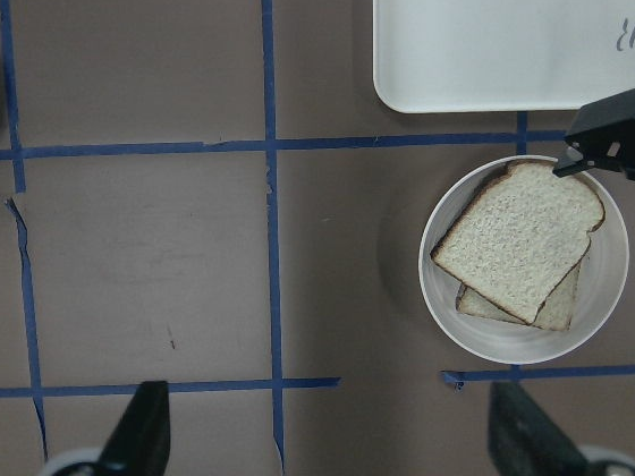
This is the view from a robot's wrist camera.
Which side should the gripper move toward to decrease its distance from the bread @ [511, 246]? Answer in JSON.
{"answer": "right"}
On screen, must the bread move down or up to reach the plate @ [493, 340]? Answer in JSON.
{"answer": "down"}
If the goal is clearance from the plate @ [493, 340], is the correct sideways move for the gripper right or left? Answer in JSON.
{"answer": "left"}
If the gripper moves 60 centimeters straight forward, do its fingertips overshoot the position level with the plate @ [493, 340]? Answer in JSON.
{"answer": true}
